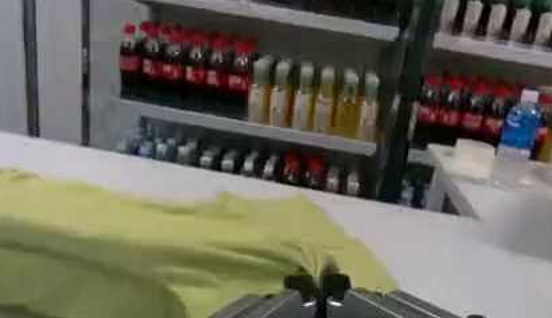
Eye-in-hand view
| farther from viewpoint the point at (380, 19) vs the point at (79, 63) | point at (79, 63) |
| nearest to cam (the point at (504, 209)|the point at (358, 139)) | point at (504, 209) |
| direct distance the point at (300, 6)–the point at (79, 63) (metres) | 1.19 |
| the point at (300, 6) camera depth (metres) | 1.40 |
| depth reading for the point at (115, 259) (metres) | 0.31 |
| the point at (511, 44) / the point at (380, 19) distance (metres) | 0.40 |
| Distance (the point at (115, 259), the point at (358, 139)) (metres) | 1.17 |
| depth at the point at (511, 44) (metres) | 1.31 |
